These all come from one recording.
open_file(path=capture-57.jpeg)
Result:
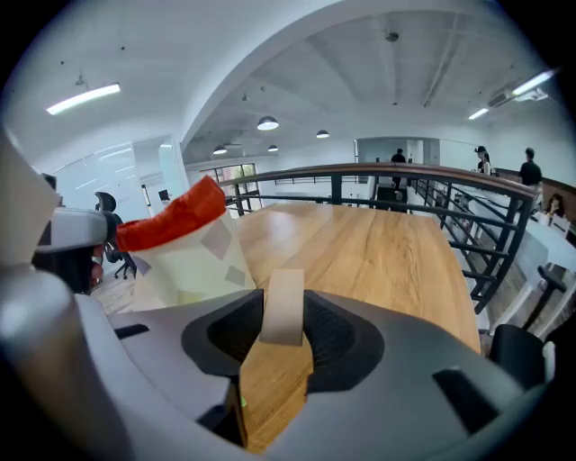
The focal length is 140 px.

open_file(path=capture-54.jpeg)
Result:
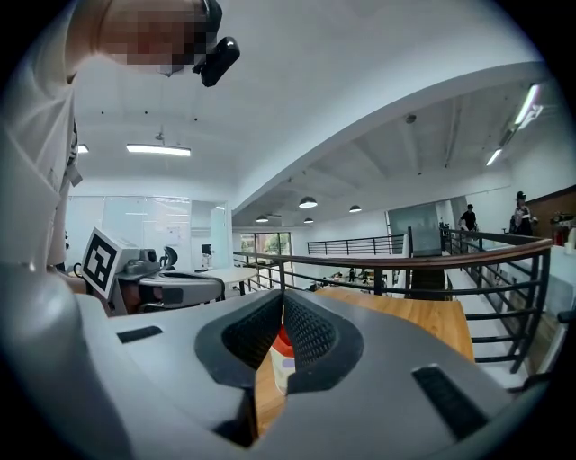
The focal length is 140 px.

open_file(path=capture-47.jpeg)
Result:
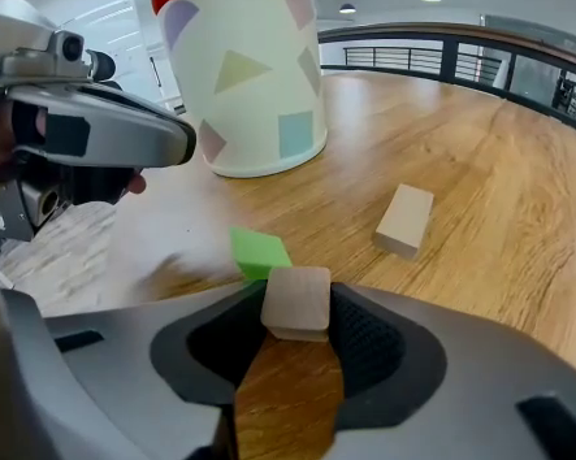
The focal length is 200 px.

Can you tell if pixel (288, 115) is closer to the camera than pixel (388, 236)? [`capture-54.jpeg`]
Yes.
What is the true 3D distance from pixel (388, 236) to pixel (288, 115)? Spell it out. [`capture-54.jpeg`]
Six hundred forty-eight centimetres.
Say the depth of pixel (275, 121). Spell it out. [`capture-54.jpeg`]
Two hundred seven centimetres.
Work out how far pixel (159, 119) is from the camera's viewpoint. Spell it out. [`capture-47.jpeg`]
Nine centimetres.
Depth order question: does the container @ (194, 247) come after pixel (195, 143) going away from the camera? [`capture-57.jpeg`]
No.
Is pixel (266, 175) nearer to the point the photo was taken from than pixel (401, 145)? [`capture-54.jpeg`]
Yes.
